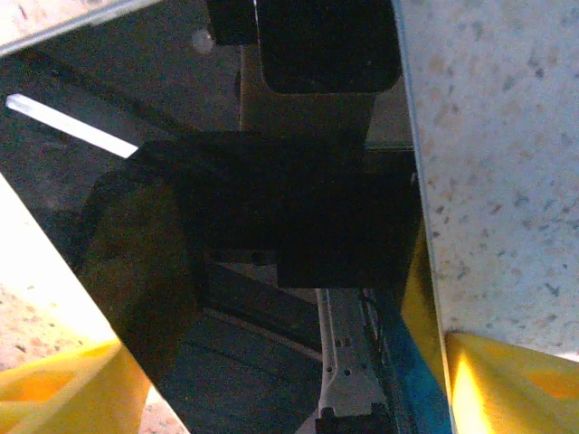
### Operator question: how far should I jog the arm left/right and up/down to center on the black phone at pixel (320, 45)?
Approximately 0.1 in right and 2.8 in up.

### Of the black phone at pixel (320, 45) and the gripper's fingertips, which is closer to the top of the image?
The black phone at pixel (320, 45) is closer to the top edge than the gripper's fingertips.

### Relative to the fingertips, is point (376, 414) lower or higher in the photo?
Point (376, 414) is lower in the photo.

